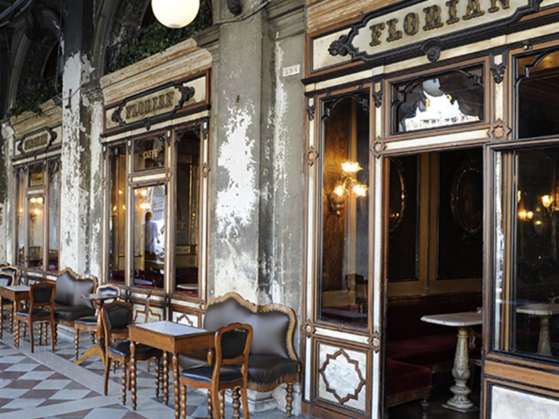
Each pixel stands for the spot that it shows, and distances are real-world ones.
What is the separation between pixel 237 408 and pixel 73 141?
5490 millimetres

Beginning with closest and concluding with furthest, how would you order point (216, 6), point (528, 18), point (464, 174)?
point (528, 18)
point (216, 6)
point (464, 174)

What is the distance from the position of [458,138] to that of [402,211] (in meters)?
3.08

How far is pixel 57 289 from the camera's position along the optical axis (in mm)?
8593

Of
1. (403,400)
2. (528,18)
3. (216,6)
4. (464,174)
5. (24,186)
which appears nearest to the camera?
(528,18)

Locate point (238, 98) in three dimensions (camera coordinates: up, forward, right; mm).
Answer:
(1086, 5736, -403)

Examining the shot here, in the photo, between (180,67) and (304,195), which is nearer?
(304,195)

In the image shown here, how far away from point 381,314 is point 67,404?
3.01m

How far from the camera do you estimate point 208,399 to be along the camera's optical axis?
498 centimetres

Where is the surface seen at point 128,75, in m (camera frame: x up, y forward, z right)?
(1.78, 7.75, -2.02)

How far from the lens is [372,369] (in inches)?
182

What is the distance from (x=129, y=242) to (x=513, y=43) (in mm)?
5536

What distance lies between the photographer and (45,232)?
10.1 meters

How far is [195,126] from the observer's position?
6.60 metres

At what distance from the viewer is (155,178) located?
7302 millimetres

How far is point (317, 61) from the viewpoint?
5199 mm

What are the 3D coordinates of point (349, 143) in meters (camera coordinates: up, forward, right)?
(0.58, 5.23, 0.61)

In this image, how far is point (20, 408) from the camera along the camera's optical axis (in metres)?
5.13

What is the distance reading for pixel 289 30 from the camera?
216 inches

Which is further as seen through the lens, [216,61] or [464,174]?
[464,174]

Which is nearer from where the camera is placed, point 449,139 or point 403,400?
point 449,139

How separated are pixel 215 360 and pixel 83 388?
2.16 metres

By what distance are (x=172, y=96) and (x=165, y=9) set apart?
208cm
